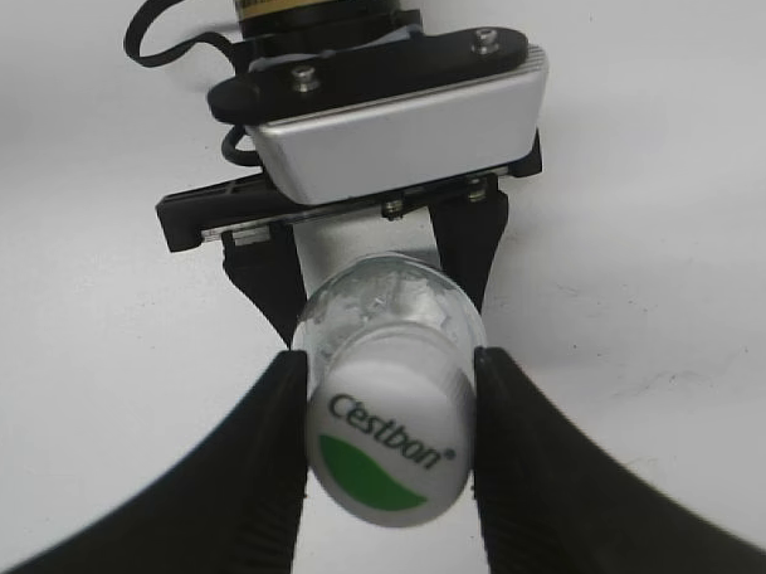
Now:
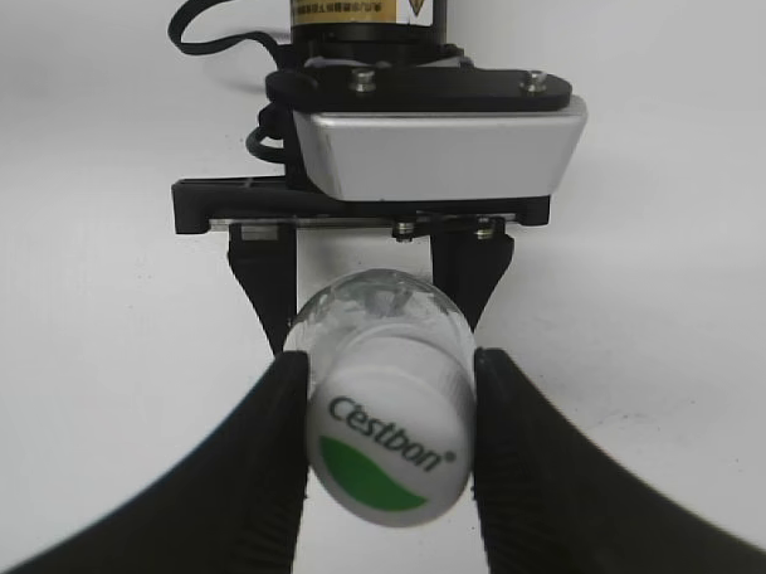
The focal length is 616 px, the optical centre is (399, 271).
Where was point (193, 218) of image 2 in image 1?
[183, 234]
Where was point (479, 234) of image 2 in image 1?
[472, 197]
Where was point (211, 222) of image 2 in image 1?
[204, 233]
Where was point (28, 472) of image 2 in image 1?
[81, 504]
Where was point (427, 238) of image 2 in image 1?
[424, 209]
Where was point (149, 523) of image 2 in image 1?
on the gripper
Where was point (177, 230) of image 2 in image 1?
[171, 249]
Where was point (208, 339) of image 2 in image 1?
[228, 349]
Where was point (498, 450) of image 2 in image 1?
on the gripper
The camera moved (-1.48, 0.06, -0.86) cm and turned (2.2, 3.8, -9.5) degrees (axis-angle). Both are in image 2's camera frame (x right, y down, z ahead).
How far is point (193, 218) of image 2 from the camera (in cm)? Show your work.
In image 1: (183, 234)
Lens distortion: small
Corrected for the turn = (183, 234) rotated by (-2.2, -3.8, 9.5) degrees = (144, 218)
Disparity in x = 144 - 193 = -49 px
Pixels from centre = 144 - 399 = -255 px
Depth = (focal length · move right - pixels from centre · move ahead) / disparity = (616 · (-1.48) - (-255) · (-0.86)) / (-49) = (-911.68 - 219.3) / (-49) = -1130.98 / (-49) = 23.1 cm
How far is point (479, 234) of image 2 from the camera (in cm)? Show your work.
In image 1: (472, 197)
Lens distortion: small
Corrected for the turn = (472, 197) rotated by (-2.2, -3.8, 9.5) degrees = (440, 231)
Disparity in x = 440 - 479 = -39 px
Pixels from centre = 440 - 399 = 41 px
Depth = (focal length · move right - pixels from centre · move ahead) / disparity = (616 · (-1.48) - 41 · (-0.86)) / (-39) = (-911.68 - (-35.26)) / (-39) = -876.42 / (-39) = 22.5 cm
